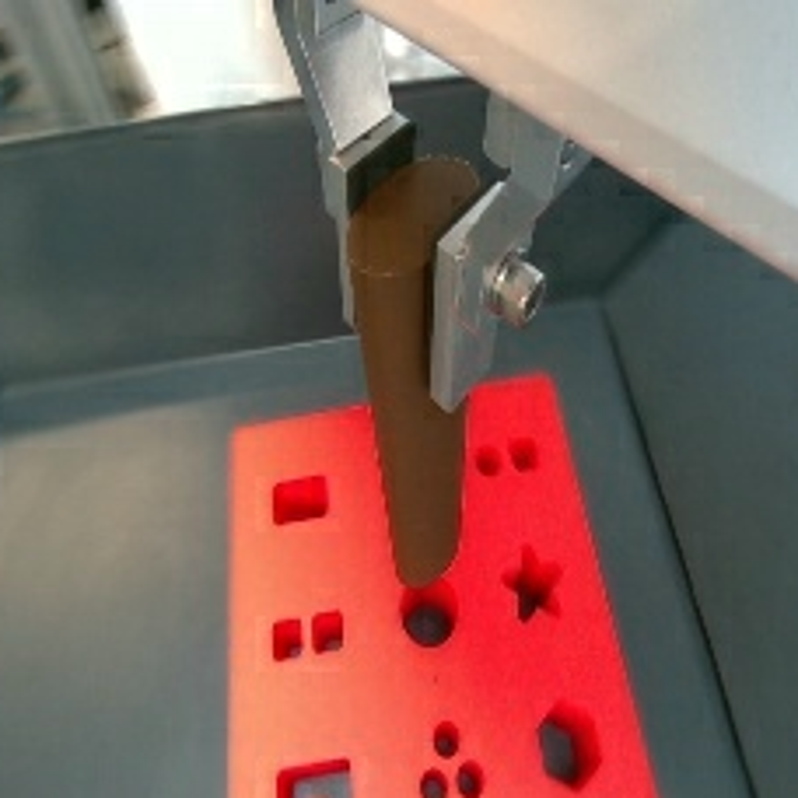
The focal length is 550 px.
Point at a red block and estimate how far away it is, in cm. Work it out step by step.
Pixel: (477, 726)
Edges: (228, 679), (611, 614)
Apparent size = √((611 - 228)² + (679 - 614)²) = 388 px
Real size ≈ 23.0 cm
Distance from the camera = focal length × real size / apparent size = 550 × 23.0 / 388 = 32.6 cm
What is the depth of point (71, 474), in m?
0.432
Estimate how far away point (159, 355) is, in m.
0.464
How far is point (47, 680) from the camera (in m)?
0.372
